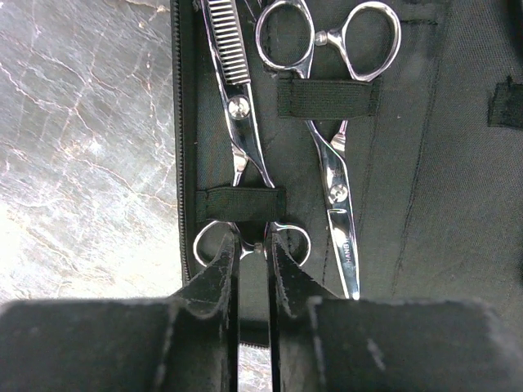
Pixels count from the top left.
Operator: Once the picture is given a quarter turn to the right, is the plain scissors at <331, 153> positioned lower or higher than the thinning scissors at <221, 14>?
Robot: lower
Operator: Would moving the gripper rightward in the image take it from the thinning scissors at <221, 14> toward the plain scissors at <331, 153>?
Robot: yes
